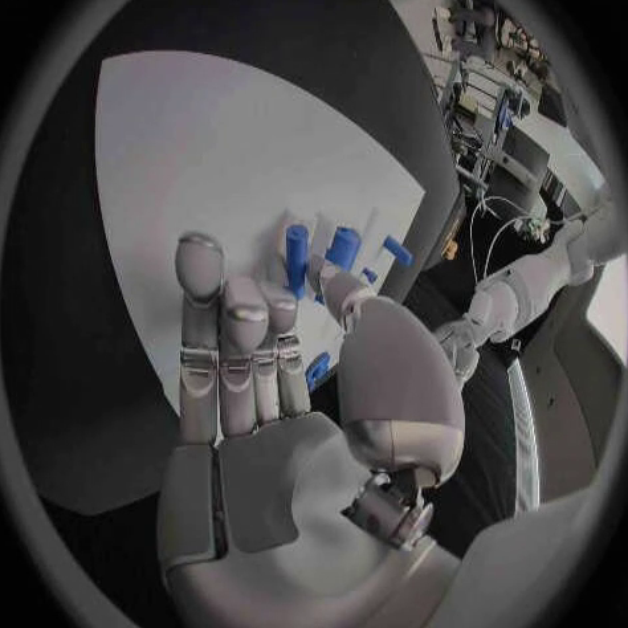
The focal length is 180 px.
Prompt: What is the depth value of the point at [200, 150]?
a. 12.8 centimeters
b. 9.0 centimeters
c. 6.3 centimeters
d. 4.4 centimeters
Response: c

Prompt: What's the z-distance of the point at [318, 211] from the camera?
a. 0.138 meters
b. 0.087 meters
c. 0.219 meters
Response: a

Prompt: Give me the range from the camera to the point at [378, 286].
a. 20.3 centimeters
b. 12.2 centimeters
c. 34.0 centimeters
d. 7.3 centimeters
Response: c

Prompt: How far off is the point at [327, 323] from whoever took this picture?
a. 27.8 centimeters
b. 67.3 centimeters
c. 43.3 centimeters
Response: a

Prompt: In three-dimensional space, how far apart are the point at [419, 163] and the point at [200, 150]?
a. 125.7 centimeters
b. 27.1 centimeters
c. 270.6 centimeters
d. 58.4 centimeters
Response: b

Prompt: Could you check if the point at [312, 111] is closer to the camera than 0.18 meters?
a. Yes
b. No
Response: a

